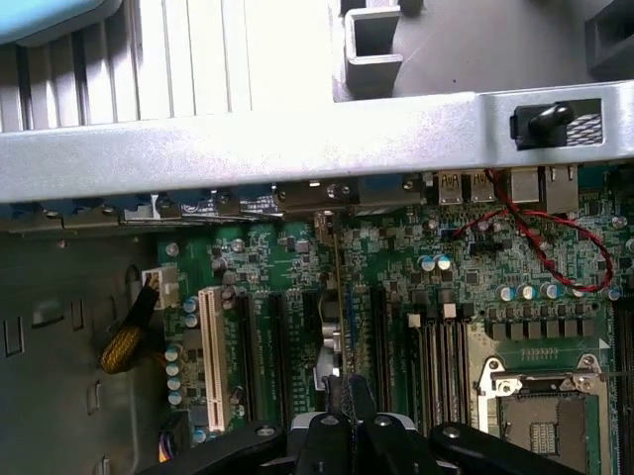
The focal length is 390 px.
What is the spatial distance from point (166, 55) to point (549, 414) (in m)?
0.329

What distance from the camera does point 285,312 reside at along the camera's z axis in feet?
0.793

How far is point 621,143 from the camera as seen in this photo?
85mm

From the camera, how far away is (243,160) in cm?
8.9

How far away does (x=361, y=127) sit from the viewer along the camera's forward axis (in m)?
0.087

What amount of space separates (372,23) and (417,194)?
135 mm

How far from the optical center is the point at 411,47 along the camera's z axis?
0.247 m

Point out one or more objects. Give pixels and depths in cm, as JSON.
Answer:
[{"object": "motherboard", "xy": [466, 268], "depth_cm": 23.6}, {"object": "gpu", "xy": [339, 328], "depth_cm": 17.8}]

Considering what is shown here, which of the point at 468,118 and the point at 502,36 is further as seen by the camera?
the point at 502,36

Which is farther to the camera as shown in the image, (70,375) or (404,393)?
(404,393)

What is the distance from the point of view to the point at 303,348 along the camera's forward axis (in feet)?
0.799

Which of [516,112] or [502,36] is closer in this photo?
[516,112]

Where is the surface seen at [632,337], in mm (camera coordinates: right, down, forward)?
(187, 57, 228)

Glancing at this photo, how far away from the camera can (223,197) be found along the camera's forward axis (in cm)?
13.0

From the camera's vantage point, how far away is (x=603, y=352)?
0.233 m

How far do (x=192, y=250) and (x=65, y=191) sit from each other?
6.12 inches

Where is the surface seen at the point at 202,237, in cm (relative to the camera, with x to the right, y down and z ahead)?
(-7.1, -0.3, 24.4)

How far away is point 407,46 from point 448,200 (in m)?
0.107
